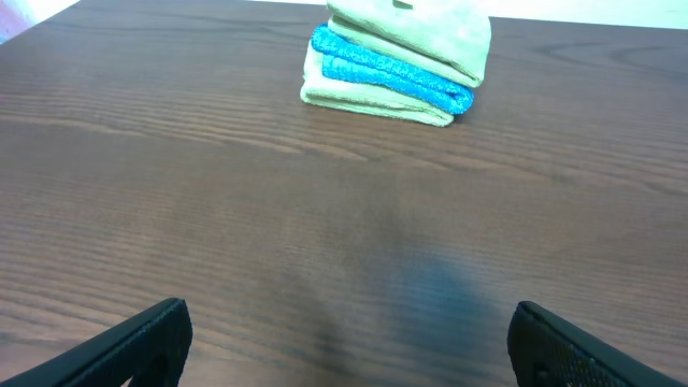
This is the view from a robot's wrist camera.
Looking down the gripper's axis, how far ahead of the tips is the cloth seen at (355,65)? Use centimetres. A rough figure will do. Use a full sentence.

Only counting the approach direction, the cloth seen at (355,65) is forward of the fingertip plane by 27 centimetres.

